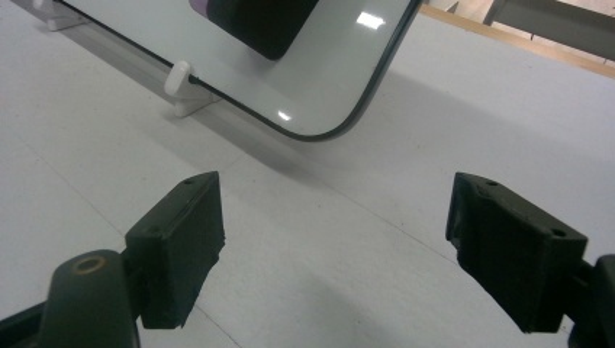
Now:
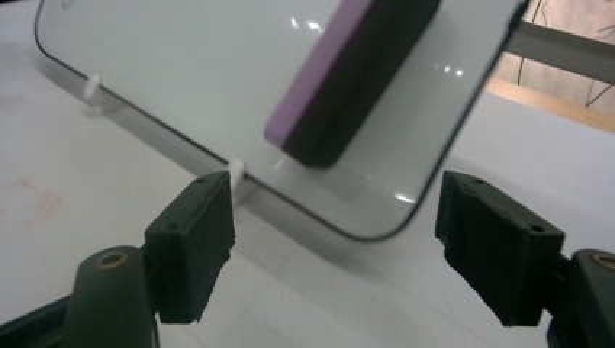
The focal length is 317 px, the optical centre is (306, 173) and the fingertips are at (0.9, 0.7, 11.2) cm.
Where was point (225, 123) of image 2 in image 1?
[172, 22]
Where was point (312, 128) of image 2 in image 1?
out of view
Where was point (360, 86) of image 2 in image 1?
out of view
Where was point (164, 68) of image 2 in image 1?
out of view
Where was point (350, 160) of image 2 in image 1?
[299, 47]
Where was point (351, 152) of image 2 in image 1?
[300, 42]
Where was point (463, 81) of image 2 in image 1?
out of view
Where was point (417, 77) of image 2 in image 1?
out of view
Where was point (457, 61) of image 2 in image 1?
out of view
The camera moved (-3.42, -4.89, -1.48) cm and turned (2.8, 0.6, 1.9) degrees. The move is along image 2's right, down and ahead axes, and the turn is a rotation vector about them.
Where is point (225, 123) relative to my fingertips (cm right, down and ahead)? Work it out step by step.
Match in image 1: (172, 22)
Lens distortion: small
Corrected for the turn = (172, 22) rotated by (-2.8, -0.6, -1.9) degrees = (166, 44)
Parallax in y = 44 − 123 = -79 px
Pixels from centre = 44 − 173 = -129 px
Depth = (focal length × move down − pixels from centre × move ahead) / parallax = (317 × (-4.89) − (-129) × (-1.48)) / (-79) = (-1550.13 − 190.92) / (-79) = -1741.05 / (-79) = 22.0 cm
Right of the camera = (x − centre x) × depth / focal length = (225 − 306) × 22.0 / 317 = -5.6 cm
Down from the camera = (y − centre y) × depth / focal length = (123 − 173) × 22.0 / 317 = -3.5 cm
Offset = (right, down, depth) − fingertips = (-5.6, -3.5, 22.0) − (0.9, 0.7, 11.2) = (-6.5, -4.2, 10.8) cm
Would the fingertips close on that exact spot? no
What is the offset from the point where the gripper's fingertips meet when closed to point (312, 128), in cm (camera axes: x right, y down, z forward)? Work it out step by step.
Match in image 1: out of view, so can't triangulate
Depth by eye ≈ 15.4 cm
Right of the camera = (x − centre x) × depth / focal length = (312 − 306) × 15.4 / 317 = 0.3 cm
Down from the camera = (y − centre y) × depth / focal length = (128 − 173) × 15.4 / 317 = -2.2 cm
Offset = (right, down, depth) − fingertips = (0.3, -2.2, 15.4) − (0.9, 0.7, 11.2) = (-0.6, -2.9, 4.2) cm
Would the fingertips close on that exact spot? no
